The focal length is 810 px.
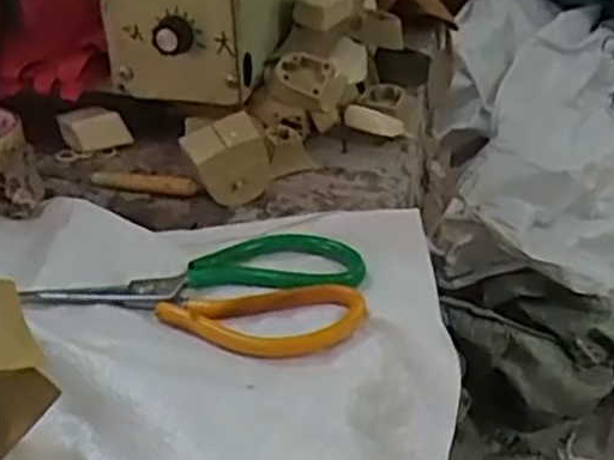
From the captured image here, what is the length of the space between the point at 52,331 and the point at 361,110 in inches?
12.28

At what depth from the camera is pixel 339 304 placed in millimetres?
441

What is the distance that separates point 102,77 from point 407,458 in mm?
378

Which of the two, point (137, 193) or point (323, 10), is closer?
point (137, 193)

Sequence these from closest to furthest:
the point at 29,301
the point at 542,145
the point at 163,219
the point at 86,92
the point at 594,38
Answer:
1. the point at 29,301
2. the point at 163,219
3. the point at 86,92
4. the point at 542,145
5. the point at 594,38

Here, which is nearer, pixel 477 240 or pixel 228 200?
pixel 228 200

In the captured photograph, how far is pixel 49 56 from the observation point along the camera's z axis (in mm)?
609

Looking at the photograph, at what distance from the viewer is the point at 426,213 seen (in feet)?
2.491

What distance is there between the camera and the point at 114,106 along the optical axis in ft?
2.052

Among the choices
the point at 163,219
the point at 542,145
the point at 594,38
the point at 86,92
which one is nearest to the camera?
the point at 163,219

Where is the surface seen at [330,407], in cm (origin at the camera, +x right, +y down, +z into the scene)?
(1.1, 8.2, 37.2)

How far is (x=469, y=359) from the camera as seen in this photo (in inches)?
33.84

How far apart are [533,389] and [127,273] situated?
53.5 centimetres

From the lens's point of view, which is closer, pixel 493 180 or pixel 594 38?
pixel 493 180

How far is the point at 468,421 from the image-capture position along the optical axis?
2.940 feet

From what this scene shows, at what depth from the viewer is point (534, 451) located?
912mm

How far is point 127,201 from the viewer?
22.10 inches

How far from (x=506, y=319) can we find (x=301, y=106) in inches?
15.38

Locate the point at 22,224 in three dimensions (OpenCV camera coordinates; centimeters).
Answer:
(-18.6, -0.3, 53.7)

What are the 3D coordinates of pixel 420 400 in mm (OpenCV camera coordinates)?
(57, 86, 404)

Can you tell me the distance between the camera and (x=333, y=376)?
39.1cm

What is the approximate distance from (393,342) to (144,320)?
0.438ft

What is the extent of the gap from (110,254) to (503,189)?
601 millimetres
